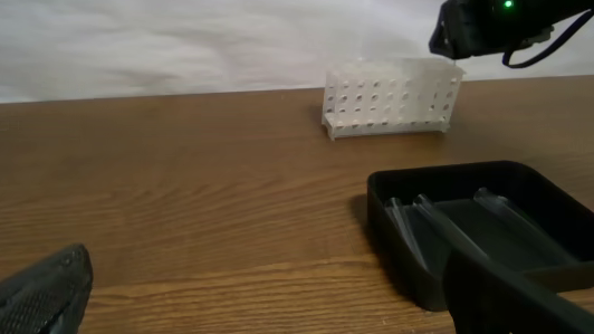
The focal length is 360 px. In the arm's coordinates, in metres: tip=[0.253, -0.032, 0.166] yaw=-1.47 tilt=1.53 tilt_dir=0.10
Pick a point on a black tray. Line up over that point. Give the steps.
Black tray: at (552, 240)
Going straight down, the gripper lands: below the image
Offset right in the image ≈ 0.267 m
Offset up in the image ≈ 0.189 m
Image right, in the arm's axes = (cos(yaw), sin(yaw)) = (cos(-1.47), sin(-1.47)) = (0.101, -0.995)
Image up, in the arm's axes = (-sin(yaw), cos(yaw)) = (0.995, 0.101)
Move = offset right × image right + offset up × image up = 0.267 × (0.101, -0.995) + 0.189 × (0.995, 0.101) = (0.215, -0.247) m
Goal = tip + move = (0.253, -0.032) + (0.215, -0.247) = (0.468, -0.279) m
Length of the move = √(0.215² + (-0.247)²) = 0.327 m
Lined up to begin with (within 0.02 m)? 0.327 ≥ 0.02, so no
